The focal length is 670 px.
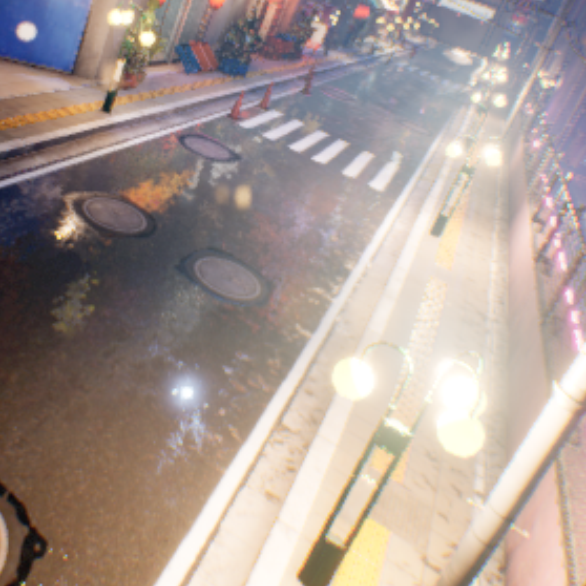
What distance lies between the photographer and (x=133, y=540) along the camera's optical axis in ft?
19.3

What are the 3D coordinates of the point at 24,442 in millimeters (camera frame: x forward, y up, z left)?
(6139, -1291, 2431)

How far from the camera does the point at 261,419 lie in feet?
25.8

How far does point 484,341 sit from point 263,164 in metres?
6.37

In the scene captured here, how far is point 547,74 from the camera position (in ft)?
162

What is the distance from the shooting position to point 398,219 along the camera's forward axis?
15597mm

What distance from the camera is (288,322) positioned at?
9.83 meters

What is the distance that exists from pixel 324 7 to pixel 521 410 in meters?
32.9

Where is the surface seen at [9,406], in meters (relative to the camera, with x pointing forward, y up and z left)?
(6.37, -1.04, 2.69)

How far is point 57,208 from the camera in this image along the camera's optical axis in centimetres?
976

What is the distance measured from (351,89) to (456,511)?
23562 mm

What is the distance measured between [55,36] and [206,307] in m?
8.64

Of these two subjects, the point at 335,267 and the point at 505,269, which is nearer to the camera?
the point at 335,267

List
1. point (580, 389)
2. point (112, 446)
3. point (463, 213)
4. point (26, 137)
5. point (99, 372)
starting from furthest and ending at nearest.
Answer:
point (463, 213), point (26, 137), point (99, 372), point (112, 446), point (580, 389)

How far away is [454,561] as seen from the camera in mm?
5988

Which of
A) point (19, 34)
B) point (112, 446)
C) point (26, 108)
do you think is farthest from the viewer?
point (19, 34)

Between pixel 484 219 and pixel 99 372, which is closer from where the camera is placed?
pixel 99 372

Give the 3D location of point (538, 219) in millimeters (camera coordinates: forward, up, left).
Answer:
(14155, 1611, -4727)

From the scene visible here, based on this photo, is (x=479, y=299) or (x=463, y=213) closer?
(x=479, y=299)

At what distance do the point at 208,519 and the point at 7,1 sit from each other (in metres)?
11.8

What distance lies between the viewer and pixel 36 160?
1078cm

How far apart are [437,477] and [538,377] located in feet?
6.27

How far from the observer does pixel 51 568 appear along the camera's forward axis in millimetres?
5373
